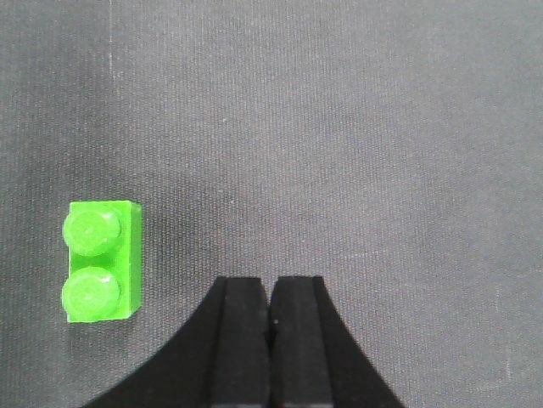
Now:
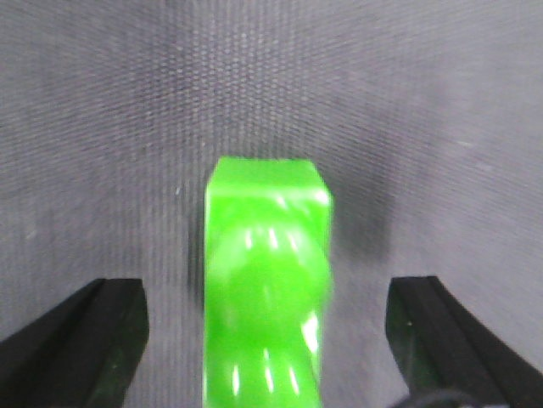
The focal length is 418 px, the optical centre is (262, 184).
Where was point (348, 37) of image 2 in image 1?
[164, 144]
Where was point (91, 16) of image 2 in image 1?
[40, 139]
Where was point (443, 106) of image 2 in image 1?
[211, 172]
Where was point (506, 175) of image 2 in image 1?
[246, 203]
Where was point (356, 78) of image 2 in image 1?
[169, 161]
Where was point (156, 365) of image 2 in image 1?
[59, 332]
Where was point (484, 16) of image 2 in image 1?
[223, 134]
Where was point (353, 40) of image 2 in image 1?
[166, 145]
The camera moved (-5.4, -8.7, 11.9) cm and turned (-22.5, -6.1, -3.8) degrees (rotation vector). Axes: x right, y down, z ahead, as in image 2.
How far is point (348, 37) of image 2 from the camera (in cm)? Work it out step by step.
In image 1: (164, 144)
Lens distortion: small
Corrected for the turn = (164, 144) rotated by (22.5, 6.1, 3.8) degrees = (210, -41)
Disparity in x = 210 - 348 = -138 px
Pixels from centre = 210 - 262 = -52 px
Depth = (focal length * move right - pixels from centre * move ahead) / disparity = (418 * (-5.4) - (-52) * 11.9) / (-138) = (-2257.2 - (-618.8)) / (-138) = -1638.4 / (-138) = 11.9 cm
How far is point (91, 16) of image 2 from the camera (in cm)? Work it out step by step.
In image 1: (40, 139)
Lens distortion: small
Corrected for the turn = (40, 139) rotated by (22.5, 6.1, 3.8) degrees = (79, -52)
Disparity in y = -52 - 16 = -68 px
Pixels from centre = -52 - 184 = -236 px
Depth = (focal length * move down - pixels from centre * move ahead) / disparity = (418 * (-8.7) - (-236) * 11.9) / (-68) = (-3636.6 - (-2808.4)) / (-68) = -828.2 / (-68) = 12.2 cm
